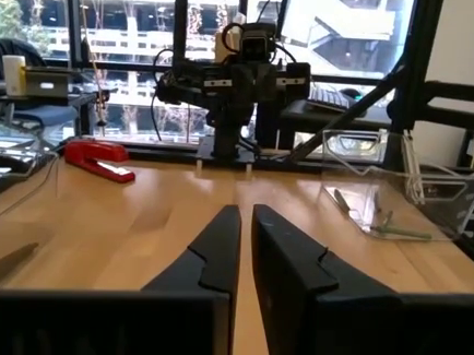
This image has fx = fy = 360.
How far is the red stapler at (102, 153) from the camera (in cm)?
70.9
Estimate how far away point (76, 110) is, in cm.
227.3
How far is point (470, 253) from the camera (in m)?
0.49
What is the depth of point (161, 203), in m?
0.59
